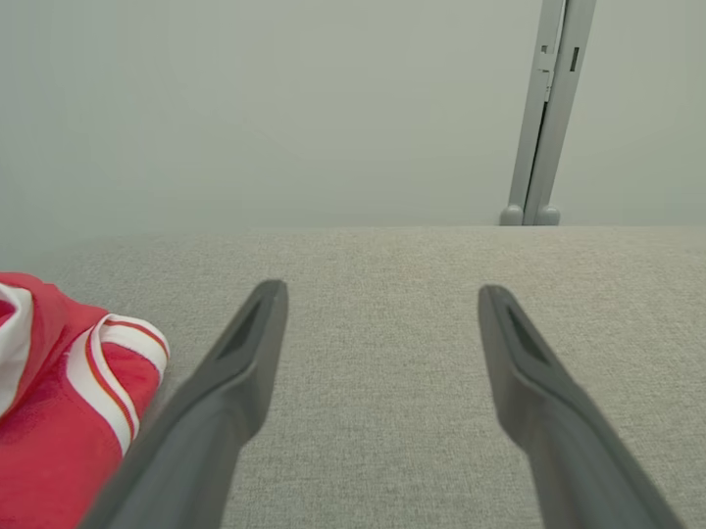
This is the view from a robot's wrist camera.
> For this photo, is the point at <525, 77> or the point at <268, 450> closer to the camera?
The point at <268, 450>.
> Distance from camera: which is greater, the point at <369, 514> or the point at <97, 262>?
The point at <97, 262>.
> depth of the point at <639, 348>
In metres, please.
Approx. 0.308 m.
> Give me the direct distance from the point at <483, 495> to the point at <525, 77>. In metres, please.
Approx. 0.671 m.
